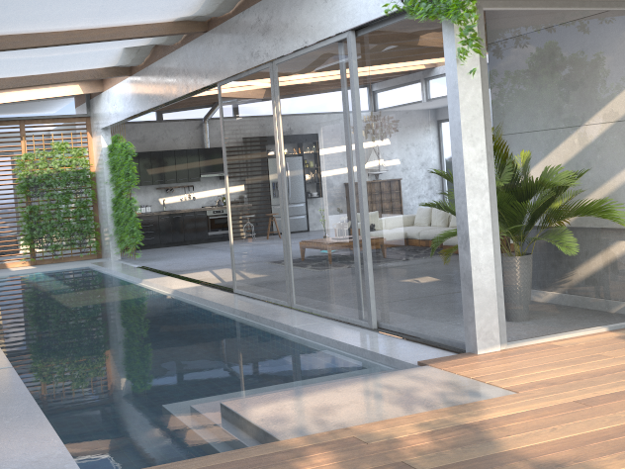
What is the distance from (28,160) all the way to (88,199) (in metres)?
1.50

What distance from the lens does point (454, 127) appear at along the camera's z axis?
6601 mm

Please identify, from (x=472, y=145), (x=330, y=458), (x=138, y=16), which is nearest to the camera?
(x=330, y=458)

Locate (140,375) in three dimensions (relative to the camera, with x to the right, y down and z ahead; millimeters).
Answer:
(-1392, 1142, 7099)

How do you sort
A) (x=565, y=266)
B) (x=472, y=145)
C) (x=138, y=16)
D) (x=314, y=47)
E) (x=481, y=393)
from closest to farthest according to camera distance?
(x=481, y=393), (x=472, y=145), (x=565, y=266), (x=314, y=47), (x=138, y=16)

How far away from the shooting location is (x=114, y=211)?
58.3 feet

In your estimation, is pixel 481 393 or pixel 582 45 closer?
pixel 481 393

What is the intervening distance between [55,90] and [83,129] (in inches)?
70.2

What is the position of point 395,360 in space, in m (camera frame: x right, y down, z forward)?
(0.63, 0.96, 6.83)

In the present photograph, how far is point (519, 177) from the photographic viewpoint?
6.83 m

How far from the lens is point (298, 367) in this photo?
7011 mm

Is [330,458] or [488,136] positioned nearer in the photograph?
[330,458]

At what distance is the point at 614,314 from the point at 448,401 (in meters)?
2.48

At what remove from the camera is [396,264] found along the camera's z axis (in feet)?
25.5

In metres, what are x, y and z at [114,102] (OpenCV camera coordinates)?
(-3.79, -2.52, 16.51)

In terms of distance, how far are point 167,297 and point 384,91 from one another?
5423 mm

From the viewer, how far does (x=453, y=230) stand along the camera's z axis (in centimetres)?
692

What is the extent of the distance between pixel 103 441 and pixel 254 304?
197 inches

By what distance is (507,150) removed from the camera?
678 cm

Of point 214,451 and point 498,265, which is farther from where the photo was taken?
point 498,265

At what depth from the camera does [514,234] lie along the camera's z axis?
269 inches

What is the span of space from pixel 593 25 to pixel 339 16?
7.32 feet

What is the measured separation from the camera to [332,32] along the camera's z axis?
8.19 metres
